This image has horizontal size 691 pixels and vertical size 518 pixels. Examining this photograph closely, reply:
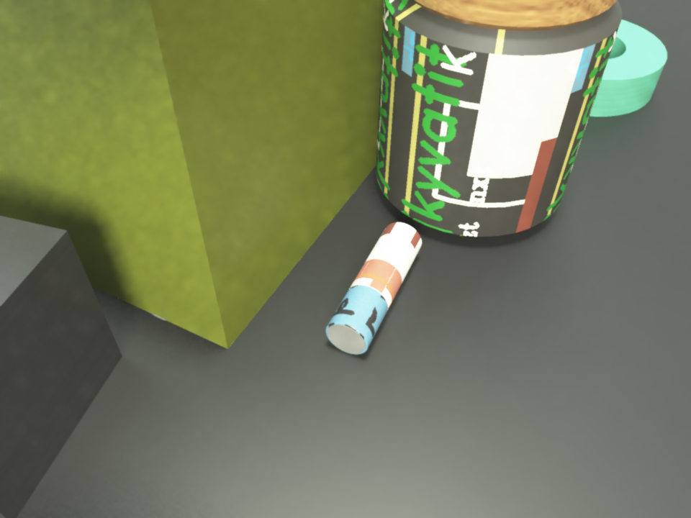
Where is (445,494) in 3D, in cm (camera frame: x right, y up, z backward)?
(2.7, -6.3, -16.4)

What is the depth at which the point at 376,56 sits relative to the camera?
22.4 centimetres

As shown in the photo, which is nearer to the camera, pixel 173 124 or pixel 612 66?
pixel 173 124

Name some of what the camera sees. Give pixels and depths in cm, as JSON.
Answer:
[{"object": "battery", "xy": [373, 289], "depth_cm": 19.6}]

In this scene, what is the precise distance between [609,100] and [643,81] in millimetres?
17

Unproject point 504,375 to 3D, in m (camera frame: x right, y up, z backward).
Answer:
(0.049, -0.036, -0.190)

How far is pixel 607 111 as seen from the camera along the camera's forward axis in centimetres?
28.8

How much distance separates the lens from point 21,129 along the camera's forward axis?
0.169 meters

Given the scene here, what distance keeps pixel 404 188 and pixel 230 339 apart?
8.3cm

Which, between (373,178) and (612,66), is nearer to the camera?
(373,178)

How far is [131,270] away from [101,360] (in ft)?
0.095

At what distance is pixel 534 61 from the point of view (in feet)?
0.575

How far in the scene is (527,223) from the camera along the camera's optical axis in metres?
0.225

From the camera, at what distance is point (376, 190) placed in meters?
0.252

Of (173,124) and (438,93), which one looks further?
(438,93)

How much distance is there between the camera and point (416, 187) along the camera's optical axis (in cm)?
22.0

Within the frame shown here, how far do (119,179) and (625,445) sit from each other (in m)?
0.157

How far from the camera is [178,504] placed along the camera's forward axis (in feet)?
0.532
